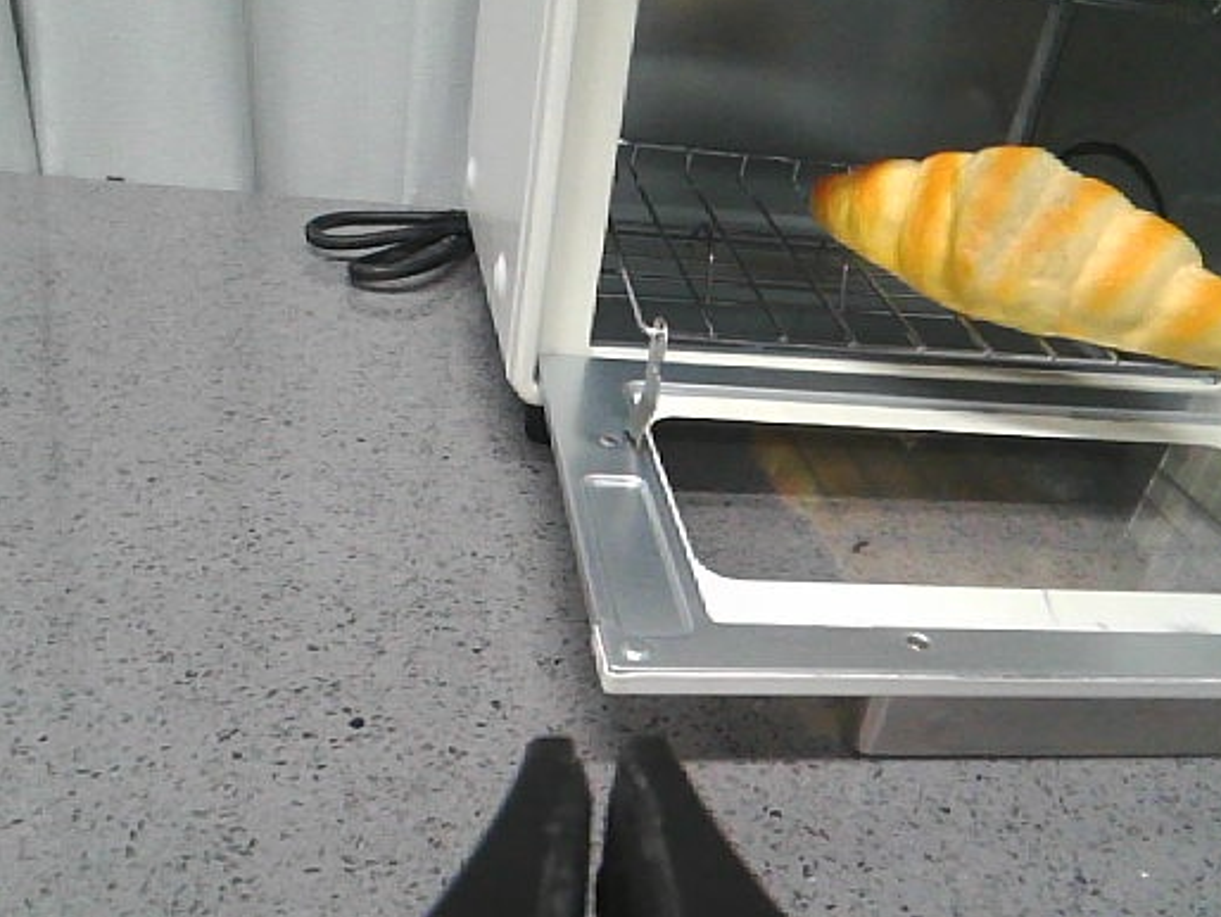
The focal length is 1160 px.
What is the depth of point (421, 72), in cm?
61.7
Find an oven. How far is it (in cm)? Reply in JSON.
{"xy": [1008, 538], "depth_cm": 41.5}
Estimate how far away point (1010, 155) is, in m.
0.386
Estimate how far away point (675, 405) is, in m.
0.391
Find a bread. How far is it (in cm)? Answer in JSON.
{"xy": [1027, 245], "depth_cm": 37.2}
